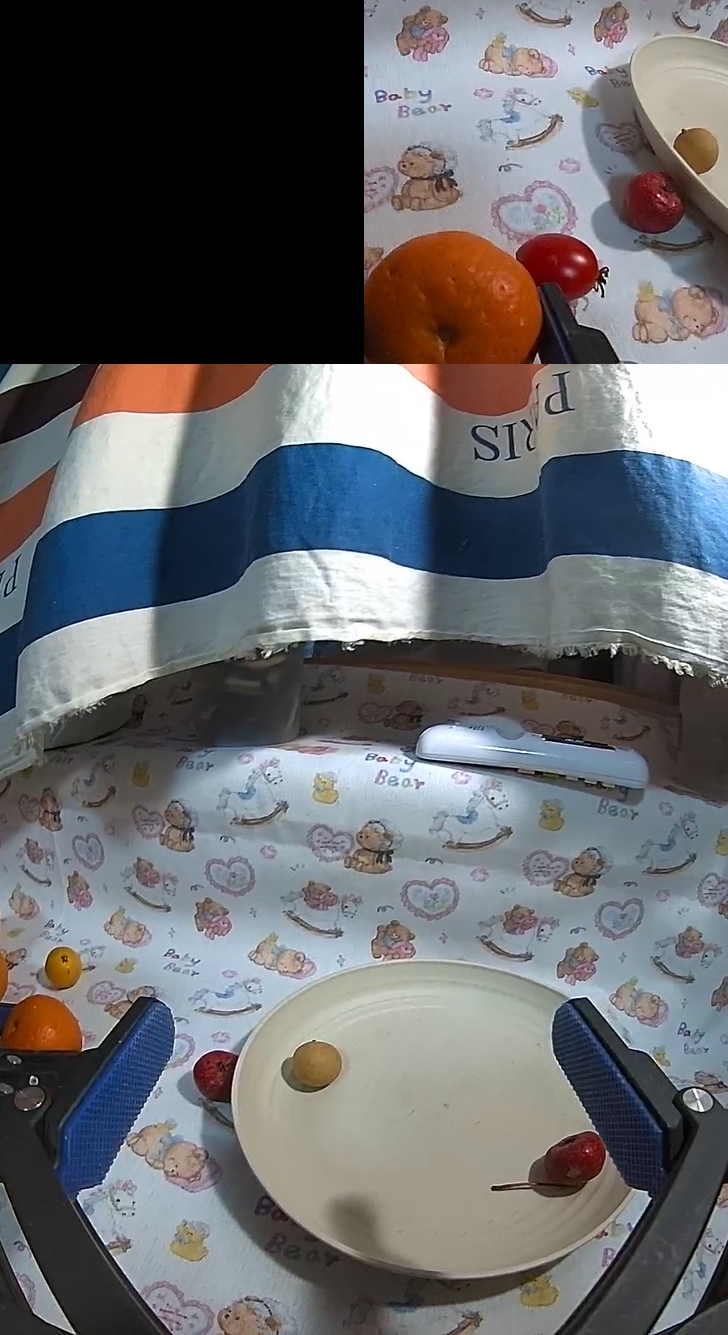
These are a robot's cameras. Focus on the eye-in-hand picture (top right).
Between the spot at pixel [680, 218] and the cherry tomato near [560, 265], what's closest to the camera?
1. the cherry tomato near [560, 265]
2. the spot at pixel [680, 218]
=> 1.
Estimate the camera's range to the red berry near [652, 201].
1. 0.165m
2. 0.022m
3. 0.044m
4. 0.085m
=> 1.
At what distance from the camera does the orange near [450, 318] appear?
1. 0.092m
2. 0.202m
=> 1.
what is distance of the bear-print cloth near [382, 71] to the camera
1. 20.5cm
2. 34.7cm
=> 1.
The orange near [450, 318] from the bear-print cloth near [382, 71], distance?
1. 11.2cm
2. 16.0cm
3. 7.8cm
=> 2.
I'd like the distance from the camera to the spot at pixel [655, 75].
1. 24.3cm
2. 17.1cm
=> 1.
